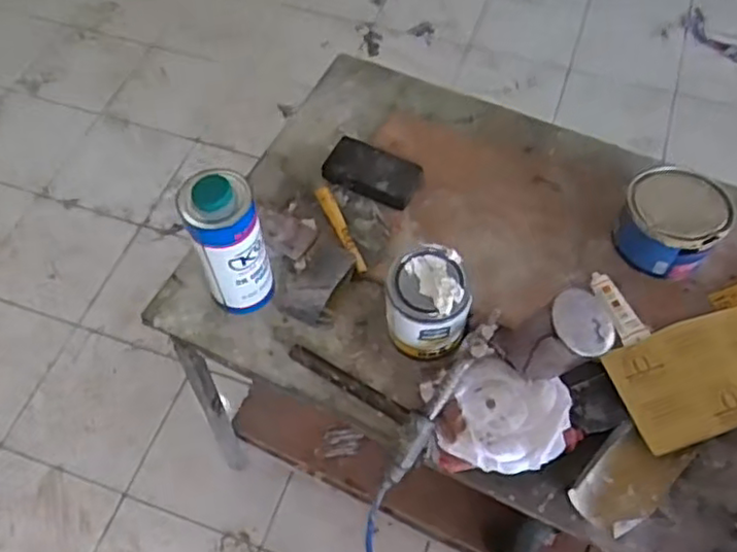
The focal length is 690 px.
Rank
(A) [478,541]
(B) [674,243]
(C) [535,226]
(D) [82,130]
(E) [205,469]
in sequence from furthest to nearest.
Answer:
1. (D) [82,130]
2. (E) [205,469]
3. (A) [478,541]
4. (C) [535,226]
5. (B) [674,243]

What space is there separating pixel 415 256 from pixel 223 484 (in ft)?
2.839

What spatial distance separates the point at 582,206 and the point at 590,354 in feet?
1.080

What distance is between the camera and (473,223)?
1.018 m

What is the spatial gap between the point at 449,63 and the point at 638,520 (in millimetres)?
1839

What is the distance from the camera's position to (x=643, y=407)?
839 millimetres

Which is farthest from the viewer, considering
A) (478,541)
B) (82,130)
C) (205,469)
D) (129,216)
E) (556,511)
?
(82,130)

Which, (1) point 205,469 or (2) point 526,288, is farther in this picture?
(1) point 205,469

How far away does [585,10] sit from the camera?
2.502 metres

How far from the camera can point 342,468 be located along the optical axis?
52.07 inches

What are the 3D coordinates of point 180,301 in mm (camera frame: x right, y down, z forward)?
(-258, 35, 953)

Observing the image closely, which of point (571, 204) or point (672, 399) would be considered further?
point (571, 204)

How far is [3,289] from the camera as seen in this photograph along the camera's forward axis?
1790 mm

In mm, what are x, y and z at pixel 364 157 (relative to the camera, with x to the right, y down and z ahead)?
(-6, -181, 1052)

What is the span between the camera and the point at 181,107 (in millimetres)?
2223

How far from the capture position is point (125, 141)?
2158 millimetres

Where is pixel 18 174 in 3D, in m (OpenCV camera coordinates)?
(-1.014, -0.294, 1.998)

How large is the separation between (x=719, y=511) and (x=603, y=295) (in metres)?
0.290

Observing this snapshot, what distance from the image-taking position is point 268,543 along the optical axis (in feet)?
4.563

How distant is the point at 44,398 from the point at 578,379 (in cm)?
124.6

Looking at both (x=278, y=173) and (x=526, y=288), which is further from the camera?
(x=278, y=173)

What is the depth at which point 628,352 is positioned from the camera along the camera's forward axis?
86.9 cm

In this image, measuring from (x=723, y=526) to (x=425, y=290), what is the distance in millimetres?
434
